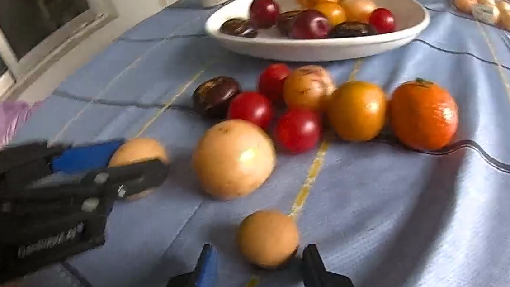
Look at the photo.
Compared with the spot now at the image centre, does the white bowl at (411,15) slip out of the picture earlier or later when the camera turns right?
later
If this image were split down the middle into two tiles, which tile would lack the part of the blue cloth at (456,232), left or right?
left
